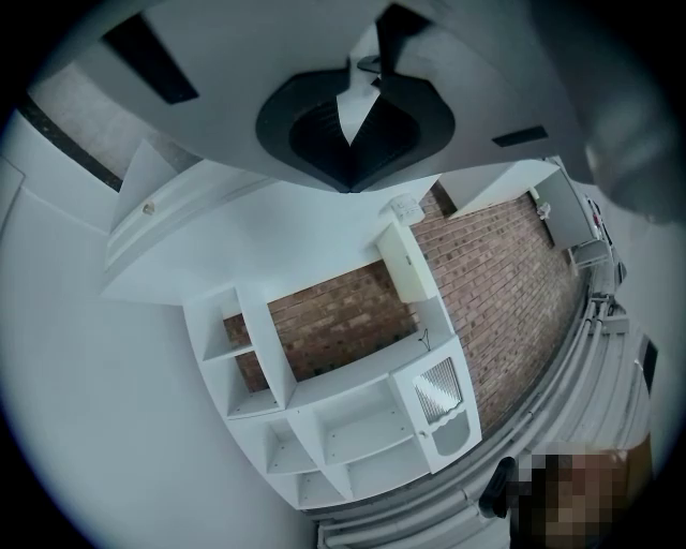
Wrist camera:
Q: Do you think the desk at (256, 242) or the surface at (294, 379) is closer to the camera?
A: The closer one is the desk at (256, 242).
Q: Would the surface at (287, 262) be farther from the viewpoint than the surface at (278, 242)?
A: Yes
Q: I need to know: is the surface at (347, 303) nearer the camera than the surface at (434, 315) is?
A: No
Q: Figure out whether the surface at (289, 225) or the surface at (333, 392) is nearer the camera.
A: The surface at (289, 225) is closer to the camera.
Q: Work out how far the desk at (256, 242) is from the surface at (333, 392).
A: It comes to 54.2 cm.
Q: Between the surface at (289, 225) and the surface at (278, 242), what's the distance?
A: Estimated: 7.6 cm.
